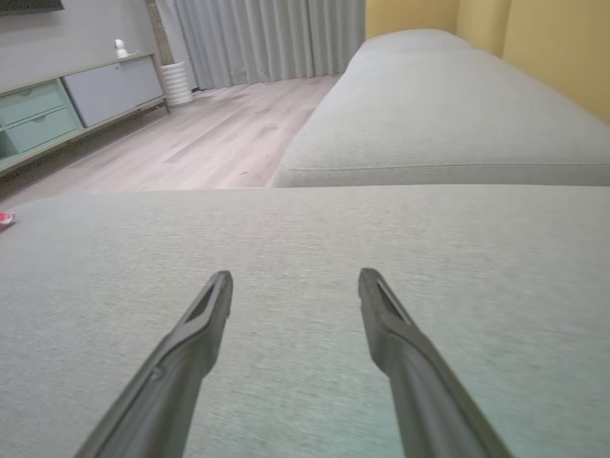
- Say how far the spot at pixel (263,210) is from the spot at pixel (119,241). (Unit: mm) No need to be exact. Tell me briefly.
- 147 mm
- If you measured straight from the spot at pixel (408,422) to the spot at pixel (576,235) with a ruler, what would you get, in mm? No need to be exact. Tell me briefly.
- Estimated: 245 mm.
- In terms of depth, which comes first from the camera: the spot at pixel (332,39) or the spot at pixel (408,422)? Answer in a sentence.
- It's the spot at pixel (408,422).
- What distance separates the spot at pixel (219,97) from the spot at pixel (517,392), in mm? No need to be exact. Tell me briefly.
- About 3529 mm, straight-line.
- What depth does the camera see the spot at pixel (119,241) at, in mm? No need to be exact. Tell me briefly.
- 302 mm from the camera.
